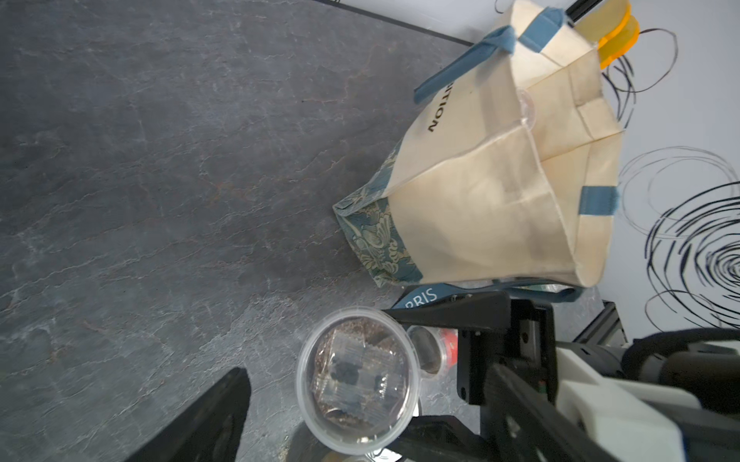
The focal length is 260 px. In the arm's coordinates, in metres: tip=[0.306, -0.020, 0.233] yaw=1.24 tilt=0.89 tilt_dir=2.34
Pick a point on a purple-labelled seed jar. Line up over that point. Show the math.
Purple-labelled seed jar: pixel (357, 380)
Spot straight below the gripper: (318, 360)
Gap right in the picture ≈ 0.022 m
Gap up in the picture ≈ -0.011 m
Picture right, in the arm's axes = (cos(yaw), sin(yaw)) = (cos(1.24), sin(1.24)) = (0.325, 0.946)
Picture up, in the arm's axes = (-sin(yaw), cos(yaw)) = (-0.946, 0.325)
Move = gap right * picture right + gap up * picture up = 0.022 * (0.325, 0.946) + (-0.011) * (-0.946, 0.325) = (0.018, 0.017) m
Target = tip + move = (0.306, -0.020) + (0.018, 0.017) = (0.324, -0.003) m
Length of the move = sqrt(0.018^2 + 0.017^2) = 0.025 m
Already lined up (within 0.02 m)? 0.025 >= 0.02, so no
